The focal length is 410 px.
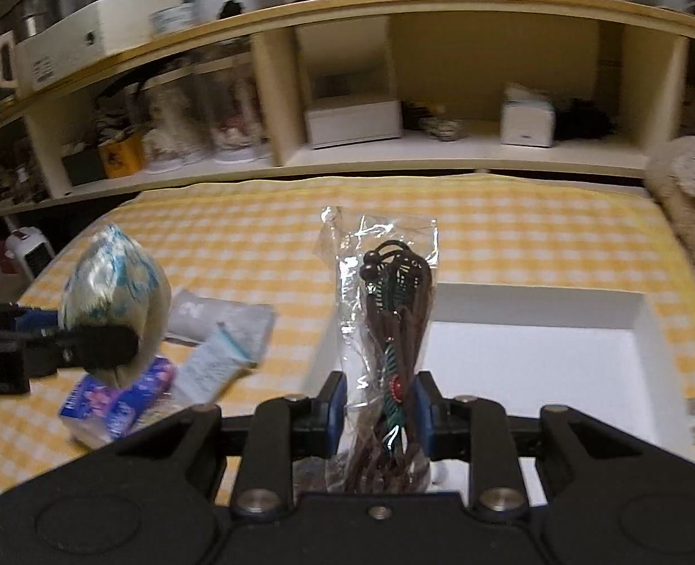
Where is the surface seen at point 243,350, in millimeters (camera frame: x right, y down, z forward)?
(-108, 70, 418)

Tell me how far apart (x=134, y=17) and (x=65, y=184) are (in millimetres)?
507

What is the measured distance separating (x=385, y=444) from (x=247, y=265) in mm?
454

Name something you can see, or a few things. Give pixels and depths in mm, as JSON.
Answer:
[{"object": "open white box", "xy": [543, 365], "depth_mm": 355}]

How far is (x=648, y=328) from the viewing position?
0.321 meters

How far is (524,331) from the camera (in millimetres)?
389

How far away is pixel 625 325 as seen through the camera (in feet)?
1.169

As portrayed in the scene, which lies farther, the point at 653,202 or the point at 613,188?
the point at 613,188

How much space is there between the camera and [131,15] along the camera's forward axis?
2.017ft

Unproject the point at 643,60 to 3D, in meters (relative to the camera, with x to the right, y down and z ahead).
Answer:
(0.537, -0.413, 0.542)

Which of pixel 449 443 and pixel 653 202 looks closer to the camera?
pixel 449 443

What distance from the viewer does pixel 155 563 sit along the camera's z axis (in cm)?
4.0

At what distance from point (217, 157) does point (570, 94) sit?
0.749m

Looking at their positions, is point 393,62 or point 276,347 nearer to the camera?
point 276,347

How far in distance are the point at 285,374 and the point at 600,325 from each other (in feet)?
1.068

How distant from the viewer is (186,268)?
55.9 centimetres

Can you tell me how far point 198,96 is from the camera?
77.1cm

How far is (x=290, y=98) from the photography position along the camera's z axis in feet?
2.306
